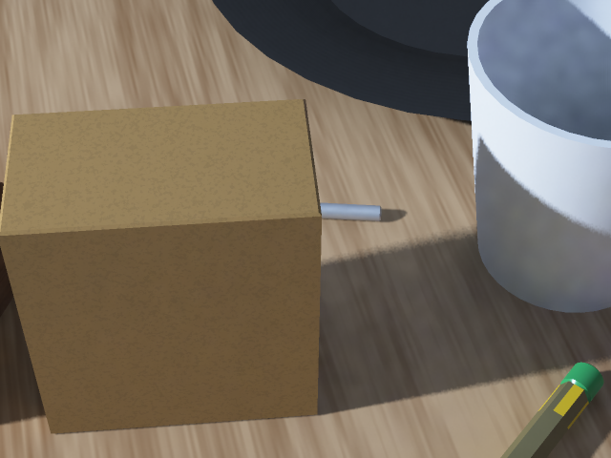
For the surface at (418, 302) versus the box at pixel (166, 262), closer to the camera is the box at pixel (166, 262).
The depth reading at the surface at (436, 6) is 51.3 cm.
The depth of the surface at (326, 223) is 42.8 cm.
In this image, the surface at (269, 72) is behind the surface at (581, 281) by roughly 10.3 cm.
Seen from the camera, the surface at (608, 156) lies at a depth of 33.2 cm.
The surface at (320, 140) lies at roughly 45.9 cm from the camera.
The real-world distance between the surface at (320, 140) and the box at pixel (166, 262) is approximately 15.9 cm.
